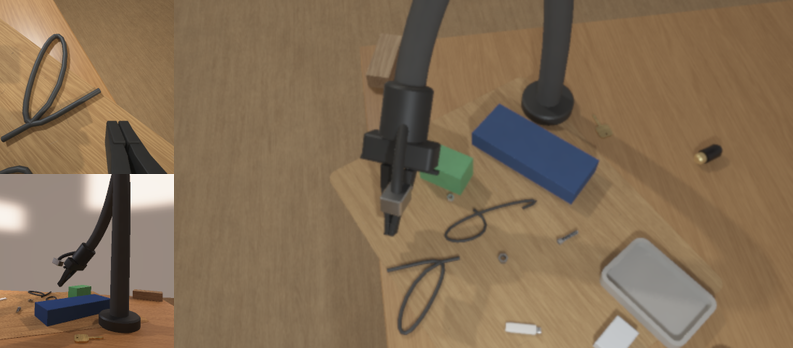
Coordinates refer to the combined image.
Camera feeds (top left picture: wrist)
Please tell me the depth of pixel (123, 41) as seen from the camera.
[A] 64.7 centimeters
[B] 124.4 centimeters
[B] 124.4 centimeters

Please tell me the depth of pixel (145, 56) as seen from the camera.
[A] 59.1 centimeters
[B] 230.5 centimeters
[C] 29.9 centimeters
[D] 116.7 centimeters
[D] 116.7 centimeters

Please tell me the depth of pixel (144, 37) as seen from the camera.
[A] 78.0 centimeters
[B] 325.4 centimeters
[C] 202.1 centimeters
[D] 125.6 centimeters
[D] 125.6 centimeters

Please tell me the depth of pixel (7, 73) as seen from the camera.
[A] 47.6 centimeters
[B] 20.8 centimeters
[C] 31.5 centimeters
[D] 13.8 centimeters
[D] 13.8 centimeters

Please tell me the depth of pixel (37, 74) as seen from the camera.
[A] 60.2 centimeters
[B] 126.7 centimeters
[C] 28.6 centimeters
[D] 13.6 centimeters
[D] 13.6 centimeters

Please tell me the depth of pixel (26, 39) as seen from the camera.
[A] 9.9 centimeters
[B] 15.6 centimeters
[B] 15.6 centimeters

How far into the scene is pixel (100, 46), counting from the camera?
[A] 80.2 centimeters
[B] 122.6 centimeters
[B] 122.6 centimeters

